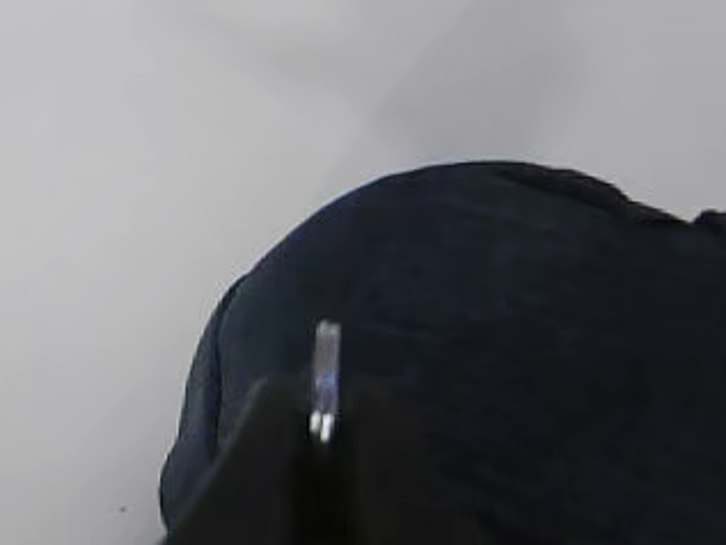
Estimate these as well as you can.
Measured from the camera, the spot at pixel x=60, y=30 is 405 mm away.
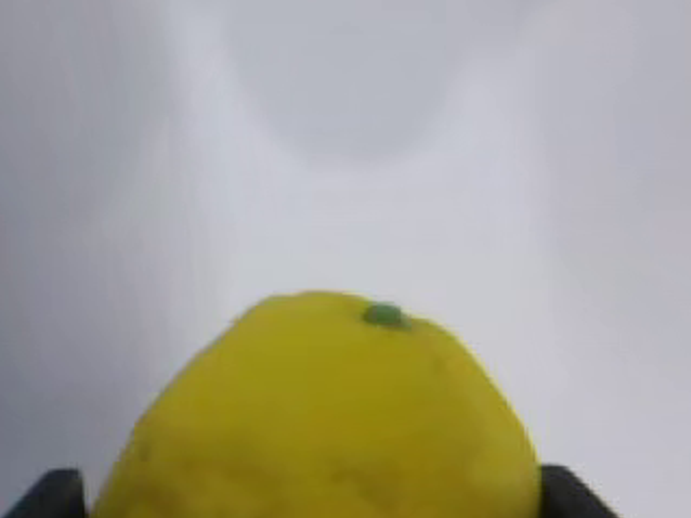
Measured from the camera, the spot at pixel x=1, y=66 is 217 mm away.
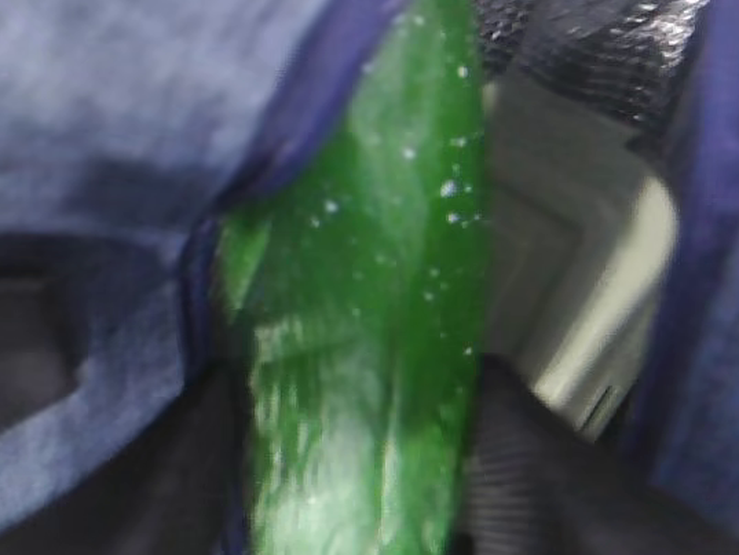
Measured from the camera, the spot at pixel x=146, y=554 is 66 mm away.
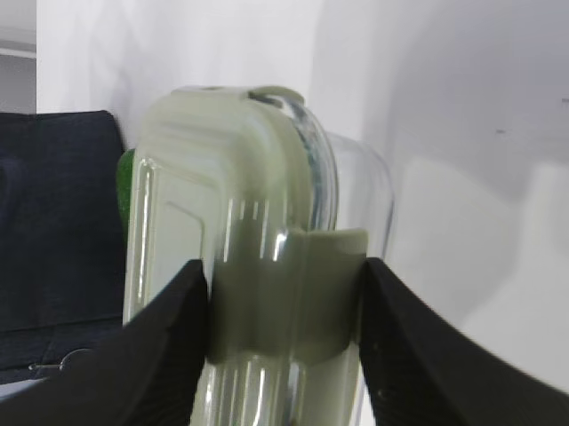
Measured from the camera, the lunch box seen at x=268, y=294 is 95 mm away.
